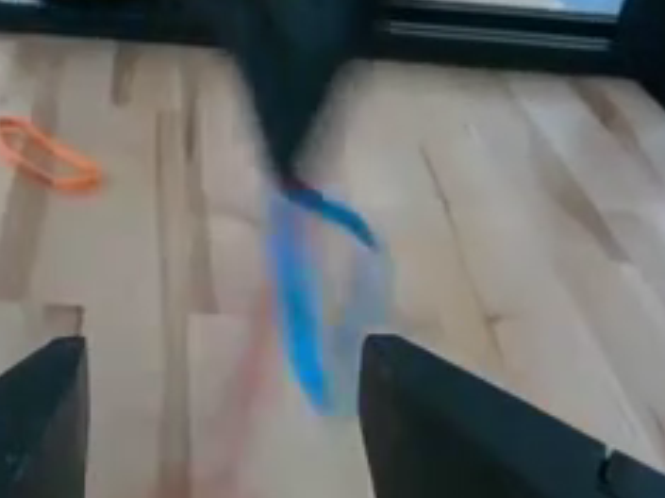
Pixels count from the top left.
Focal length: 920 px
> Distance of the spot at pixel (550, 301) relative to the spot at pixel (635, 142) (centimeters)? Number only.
20
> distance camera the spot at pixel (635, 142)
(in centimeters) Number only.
60
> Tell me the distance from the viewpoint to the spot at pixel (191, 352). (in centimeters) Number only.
37
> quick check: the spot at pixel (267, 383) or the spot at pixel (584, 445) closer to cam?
spot at pixel (584, 445)
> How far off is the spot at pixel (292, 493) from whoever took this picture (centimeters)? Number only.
32
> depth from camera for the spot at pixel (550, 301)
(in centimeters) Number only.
45
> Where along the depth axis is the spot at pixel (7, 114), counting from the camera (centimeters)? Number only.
49
